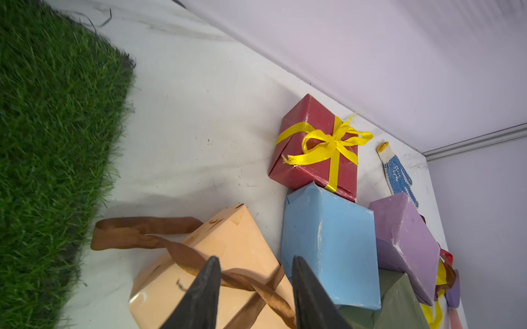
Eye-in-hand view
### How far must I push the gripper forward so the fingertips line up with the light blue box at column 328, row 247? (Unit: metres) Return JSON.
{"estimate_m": 0.105}

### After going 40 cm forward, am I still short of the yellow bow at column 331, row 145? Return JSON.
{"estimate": false}

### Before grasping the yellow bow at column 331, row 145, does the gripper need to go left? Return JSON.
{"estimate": false}

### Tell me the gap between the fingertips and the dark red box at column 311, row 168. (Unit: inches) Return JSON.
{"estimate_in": 7.6}

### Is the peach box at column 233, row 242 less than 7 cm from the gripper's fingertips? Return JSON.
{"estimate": false}

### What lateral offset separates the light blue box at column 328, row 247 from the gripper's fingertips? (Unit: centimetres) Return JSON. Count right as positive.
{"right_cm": 9.0}

